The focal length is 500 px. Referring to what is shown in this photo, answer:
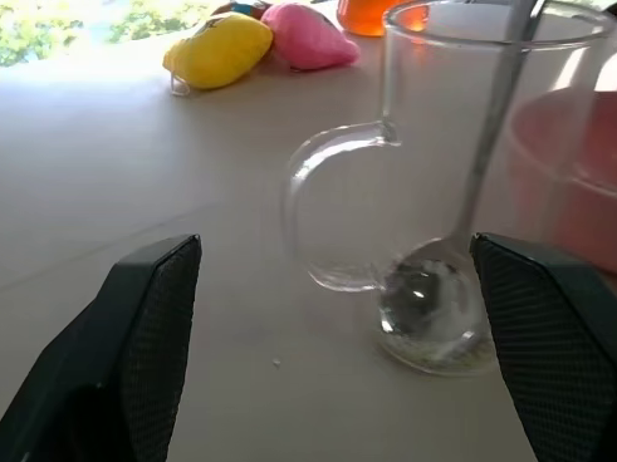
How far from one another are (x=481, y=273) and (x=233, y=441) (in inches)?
3.17

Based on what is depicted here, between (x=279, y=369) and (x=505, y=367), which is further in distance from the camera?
(x=279, y=369)

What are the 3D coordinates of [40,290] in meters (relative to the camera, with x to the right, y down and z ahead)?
(-0.112, 0.025, 0.202)

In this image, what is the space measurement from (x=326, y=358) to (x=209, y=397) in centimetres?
4.0

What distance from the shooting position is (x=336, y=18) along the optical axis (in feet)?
1.739

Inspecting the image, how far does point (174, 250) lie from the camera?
0.289 ft

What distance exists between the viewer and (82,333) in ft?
0.208

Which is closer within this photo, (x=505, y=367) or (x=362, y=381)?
(x=505, y=367)

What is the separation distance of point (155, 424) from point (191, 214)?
0.181m

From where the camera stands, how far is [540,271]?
0.254ft

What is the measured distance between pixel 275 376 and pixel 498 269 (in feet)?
0.287

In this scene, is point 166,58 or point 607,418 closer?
point 607,418

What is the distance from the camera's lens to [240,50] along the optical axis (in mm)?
381

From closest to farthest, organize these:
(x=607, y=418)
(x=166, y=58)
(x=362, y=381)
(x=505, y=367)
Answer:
(x=607, y=418) < (x=505, y=367) < (x=362, y=381) < (x=166, y=58)

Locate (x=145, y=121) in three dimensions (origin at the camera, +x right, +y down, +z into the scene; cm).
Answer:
(-11.8, -8.0, 35.2)

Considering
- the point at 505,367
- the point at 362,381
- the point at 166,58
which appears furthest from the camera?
the point at 166,58

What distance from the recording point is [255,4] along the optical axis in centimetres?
44.3

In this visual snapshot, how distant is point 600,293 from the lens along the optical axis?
2.81 inches

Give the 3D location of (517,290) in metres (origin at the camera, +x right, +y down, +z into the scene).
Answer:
(0.036, 0.010, 0.086)

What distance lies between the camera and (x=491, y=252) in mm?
95

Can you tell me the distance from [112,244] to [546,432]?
199 millimetres

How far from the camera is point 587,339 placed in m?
0.066

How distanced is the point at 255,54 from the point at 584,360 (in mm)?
370
